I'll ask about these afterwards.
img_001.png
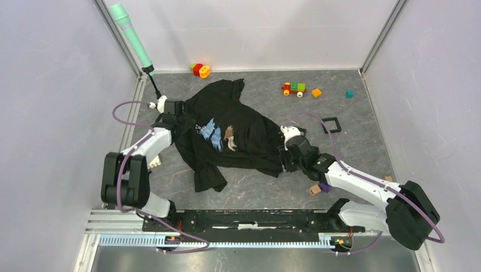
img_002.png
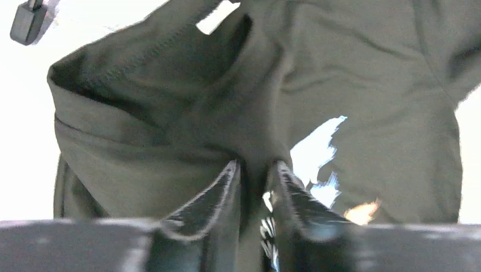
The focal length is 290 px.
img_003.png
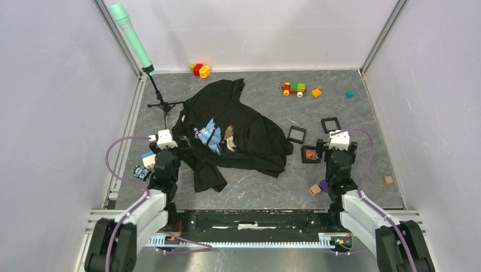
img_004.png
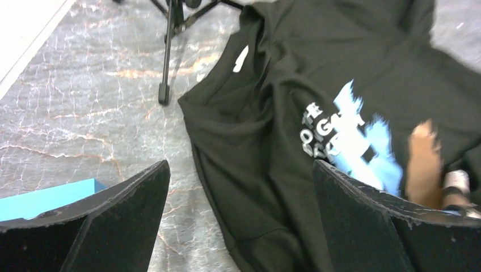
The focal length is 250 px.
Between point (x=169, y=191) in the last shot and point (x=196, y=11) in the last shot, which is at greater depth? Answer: point (x=196, y=11) in the last shot
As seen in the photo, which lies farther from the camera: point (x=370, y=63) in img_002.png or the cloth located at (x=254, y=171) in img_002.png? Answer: point (x=370, y=63) in img_002.png
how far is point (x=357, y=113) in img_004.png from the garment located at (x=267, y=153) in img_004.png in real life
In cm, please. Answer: 12.6
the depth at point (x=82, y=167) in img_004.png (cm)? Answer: 21.6
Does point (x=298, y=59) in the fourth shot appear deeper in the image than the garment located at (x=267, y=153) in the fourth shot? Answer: yes
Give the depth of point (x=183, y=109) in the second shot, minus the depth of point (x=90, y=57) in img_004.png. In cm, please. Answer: -8.6
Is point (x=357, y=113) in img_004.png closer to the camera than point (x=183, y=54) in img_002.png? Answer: no
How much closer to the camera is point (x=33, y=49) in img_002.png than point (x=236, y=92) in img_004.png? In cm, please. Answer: 9.6
